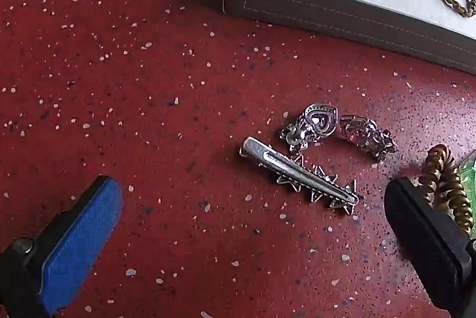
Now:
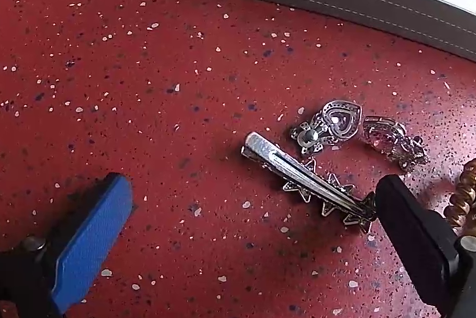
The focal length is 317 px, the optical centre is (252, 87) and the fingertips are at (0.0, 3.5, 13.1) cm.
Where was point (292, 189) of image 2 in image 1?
[285, 181]
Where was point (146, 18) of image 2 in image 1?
[139, 38]
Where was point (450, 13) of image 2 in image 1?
[409, 23]
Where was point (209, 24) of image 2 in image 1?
[198, 42]
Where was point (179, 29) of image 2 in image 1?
[171, 47]
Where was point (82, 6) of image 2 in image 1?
[75, 27]
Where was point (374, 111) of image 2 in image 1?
[348, 111]
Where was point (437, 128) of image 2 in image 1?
[402, 122]
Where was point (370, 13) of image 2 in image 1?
[339, 26]
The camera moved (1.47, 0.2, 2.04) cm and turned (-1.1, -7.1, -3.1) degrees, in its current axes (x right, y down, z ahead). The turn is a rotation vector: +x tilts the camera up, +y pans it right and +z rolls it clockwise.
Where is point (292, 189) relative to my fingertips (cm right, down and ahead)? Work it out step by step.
Match in image 1: (285, 181)
Lens distortion: small
With the camera's turn undone = (285, 181) rotated by (1.1, 7.1, 3.1) degrees = (320, 179)
Parallax in x = 320 - 292 = 28 px
Pixels from centre = 320 - 252 = 68 px
Depth = (focal length * move right - pixels from centre * move ahead) / parallax = (317 * 1.47 - 68 * 2.04) / 28 = (465.99 - 138.72) / 28 = 327.27 / 28 = 11.7 cm
Right of the camera = (x - centre x) * depth / focal length = (292 - 252) * 11.7 / 317 = 1.5 cm
Down from the camera = (y - centre y) * depth / focal length = (189 - 87) * 11.7 / 317 = 3.8 cm
From the fingertips = (right, down, depth) - fingertips = (1.5, 3.8, 11.7) - (0.0, 3.5, 13.1) = (1.5, 0.3, -1.4) cm
If I closed now, would that point be between the fingertips? yes
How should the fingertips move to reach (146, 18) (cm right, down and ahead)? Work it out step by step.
Match in image 1: (139, 38)
Lens distortion: small
With the camera's turn undone = (139, 38) rotated by (1.1, 7.1, 3.1) degrees = (184, 29)
Parallax in x = 184 - 146 = 38 px
Pixels from centre = 184 - 252 = -68 px
Depth = (focal length * move right - pixels from centre * move ahead) / parallax = (317 * 1.47 - (-68) * 2.04) / 38 = (465.99 - (-138.72)) / 38 = 604.71 / 38 = 15.9 cm
Right of the camera ≈ -5.6 cm
Down from the camera ≈ -3.7 cm
From the fingertips = (right, down, depth) - fingertips = (-5.6, -3.7, 15.9) - (0.0, 3.5, 13.1) = (-5.6, -7.2, 2.8) cm
If I closed now, would that point be between the fingertips? no
